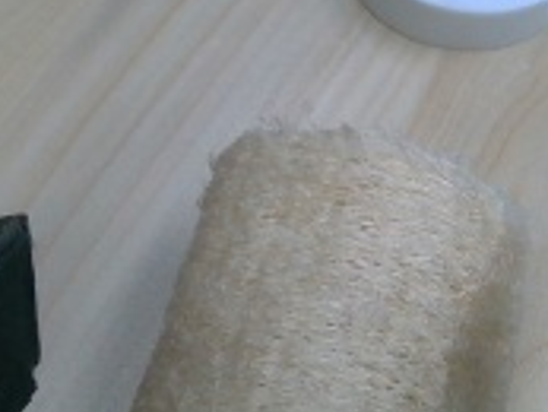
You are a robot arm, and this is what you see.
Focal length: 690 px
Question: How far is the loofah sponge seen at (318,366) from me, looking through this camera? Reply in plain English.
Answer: Along the camera's viewing axis, the loofah sponge seen at (318,366) is 0.100 m out.

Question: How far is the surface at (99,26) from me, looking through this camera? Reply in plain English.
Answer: Along the camera's viewing axis, the surface at (99,26) is 0.208 m out.

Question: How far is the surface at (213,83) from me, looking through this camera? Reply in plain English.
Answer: Along the camera's viewing axis, the surface at (213,83) is 0.198 m out.

